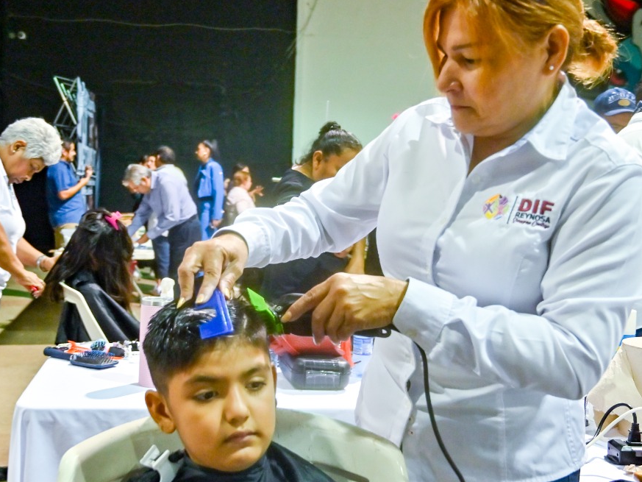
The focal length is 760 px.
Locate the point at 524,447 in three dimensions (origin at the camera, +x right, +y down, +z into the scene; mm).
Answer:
(279, 285, 1072)

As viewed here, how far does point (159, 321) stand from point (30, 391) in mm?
906

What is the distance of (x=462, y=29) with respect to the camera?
3.35 feet

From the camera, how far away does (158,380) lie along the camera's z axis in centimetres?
122

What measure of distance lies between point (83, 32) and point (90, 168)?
188cm

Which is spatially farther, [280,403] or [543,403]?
[280,403]

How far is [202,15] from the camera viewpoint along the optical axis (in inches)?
357

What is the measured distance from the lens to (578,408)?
1170mm

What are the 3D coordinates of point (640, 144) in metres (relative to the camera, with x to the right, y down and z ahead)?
(1.06, -0.32, 2.64)

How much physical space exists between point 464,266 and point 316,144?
2.48 metres

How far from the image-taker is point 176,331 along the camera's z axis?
117cm

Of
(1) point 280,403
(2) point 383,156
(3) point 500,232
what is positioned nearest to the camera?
(3) point 500,232

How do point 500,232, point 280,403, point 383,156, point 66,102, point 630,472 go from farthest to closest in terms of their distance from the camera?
point 66,102 → point 280,403 → point 630,472 → point 383,156 → point 500,232

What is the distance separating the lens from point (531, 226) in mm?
1020

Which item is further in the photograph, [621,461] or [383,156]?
[621,461]

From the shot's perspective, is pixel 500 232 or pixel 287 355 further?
pixel 287 355

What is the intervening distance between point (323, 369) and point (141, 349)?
52 centimetres

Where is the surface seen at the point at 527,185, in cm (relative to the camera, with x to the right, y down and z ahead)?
(27, -7, 104)

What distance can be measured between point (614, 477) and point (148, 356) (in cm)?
92

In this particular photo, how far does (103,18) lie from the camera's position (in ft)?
29.5

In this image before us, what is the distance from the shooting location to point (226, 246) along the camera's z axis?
3.59 ft

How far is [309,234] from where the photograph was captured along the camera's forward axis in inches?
50.6

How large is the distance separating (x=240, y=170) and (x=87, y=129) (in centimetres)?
180
